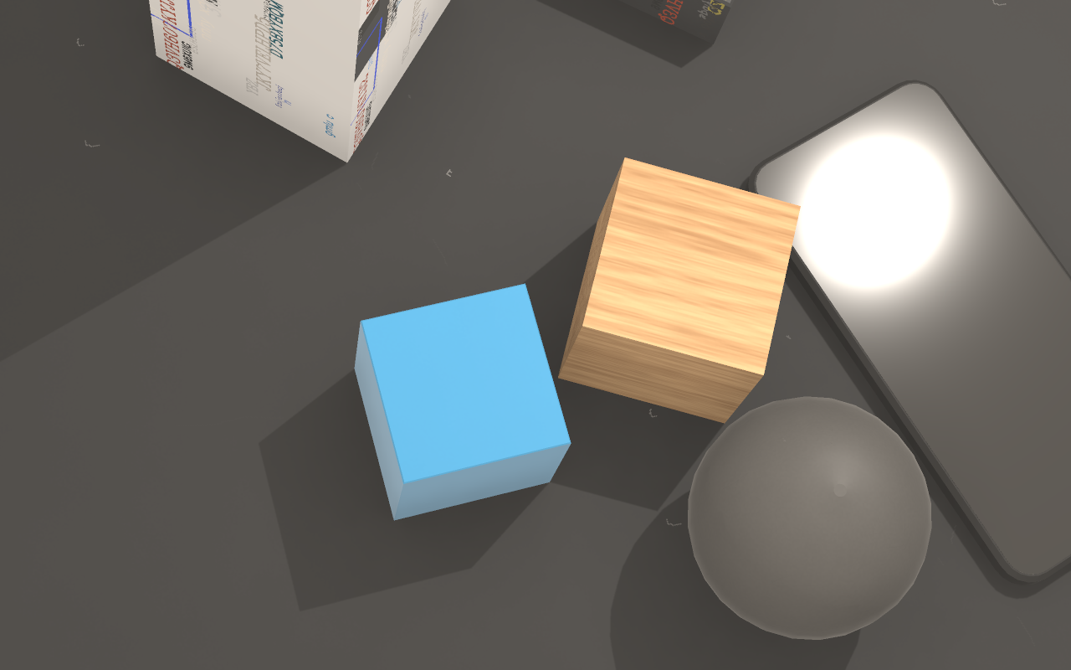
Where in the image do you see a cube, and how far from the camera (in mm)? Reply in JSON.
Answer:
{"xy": [680, 291], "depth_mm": 561}

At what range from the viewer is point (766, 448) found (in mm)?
543

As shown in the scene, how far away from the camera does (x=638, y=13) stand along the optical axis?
0.642m

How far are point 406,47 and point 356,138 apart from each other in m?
0.031

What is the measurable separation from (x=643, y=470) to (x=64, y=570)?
16.7 cm

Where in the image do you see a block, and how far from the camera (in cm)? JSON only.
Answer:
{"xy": [459, 400], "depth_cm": 54.9}

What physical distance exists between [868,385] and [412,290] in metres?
0.140

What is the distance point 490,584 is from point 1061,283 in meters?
0.197

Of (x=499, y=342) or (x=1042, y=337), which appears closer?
(x=499, y=342)

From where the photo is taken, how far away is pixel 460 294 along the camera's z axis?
1.993 ft

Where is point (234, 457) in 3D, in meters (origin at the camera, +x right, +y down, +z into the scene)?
(-0.086, 0.035, 0.585)

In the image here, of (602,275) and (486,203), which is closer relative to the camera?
(602,275)

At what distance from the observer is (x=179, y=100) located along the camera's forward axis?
61.5 centimetres

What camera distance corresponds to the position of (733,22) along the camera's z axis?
2.116ft

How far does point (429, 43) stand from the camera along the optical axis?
630 millimetres

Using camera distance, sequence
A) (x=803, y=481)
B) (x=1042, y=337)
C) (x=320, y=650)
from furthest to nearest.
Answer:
1. (x=1042, y=337)
2. (x=320, y=650)
3. (x=803, y=481)

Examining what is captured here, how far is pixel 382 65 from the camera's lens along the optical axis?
58.6 cm

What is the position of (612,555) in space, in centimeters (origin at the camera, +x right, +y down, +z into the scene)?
(2.2, 6.3, 58.9)

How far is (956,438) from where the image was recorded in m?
0.604
